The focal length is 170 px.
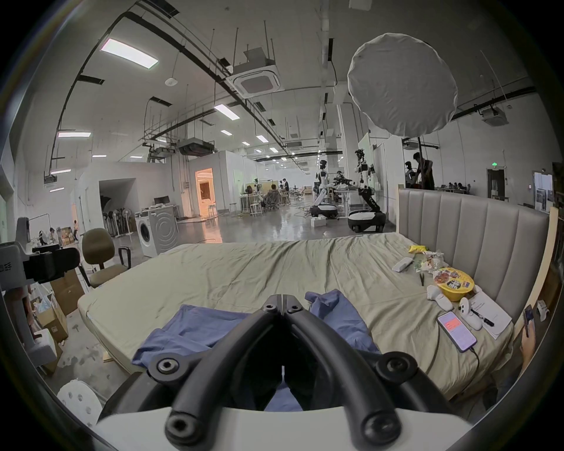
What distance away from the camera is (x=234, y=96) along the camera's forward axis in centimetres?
352.8

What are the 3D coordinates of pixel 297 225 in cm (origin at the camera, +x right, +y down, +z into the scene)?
(36.8, -0.7, 409.0)

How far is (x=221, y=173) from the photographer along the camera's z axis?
7182mm

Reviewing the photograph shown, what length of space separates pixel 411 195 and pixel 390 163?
8.028 feet

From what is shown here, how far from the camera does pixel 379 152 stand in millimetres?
3325

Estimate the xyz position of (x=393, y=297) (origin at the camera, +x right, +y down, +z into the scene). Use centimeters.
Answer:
(40.1, 26.0, 47.8)

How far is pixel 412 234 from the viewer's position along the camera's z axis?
0.90 metres

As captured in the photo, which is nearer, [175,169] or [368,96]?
[368,96]

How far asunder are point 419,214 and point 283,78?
6.71m

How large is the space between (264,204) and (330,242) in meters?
5.93

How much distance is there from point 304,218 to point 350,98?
5050mm

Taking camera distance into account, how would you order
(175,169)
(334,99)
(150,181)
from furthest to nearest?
(175,169) → (150,181) → (334,99)

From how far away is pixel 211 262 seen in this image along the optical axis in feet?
3.15

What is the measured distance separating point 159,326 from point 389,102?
70.47 inches

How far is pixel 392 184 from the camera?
110.39 inches

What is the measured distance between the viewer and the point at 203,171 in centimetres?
740.8

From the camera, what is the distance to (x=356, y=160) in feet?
17.92

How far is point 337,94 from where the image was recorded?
347.7cm

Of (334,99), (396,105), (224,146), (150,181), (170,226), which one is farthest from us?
(224,146)

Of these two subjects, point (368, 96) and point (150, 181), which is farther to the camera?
point (150, 181)

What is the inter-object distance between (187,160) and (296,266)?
29.282 ft

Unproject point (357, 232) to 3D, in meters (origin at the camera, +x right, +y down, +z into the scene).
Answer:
(1.377, 0.128, 2.833)
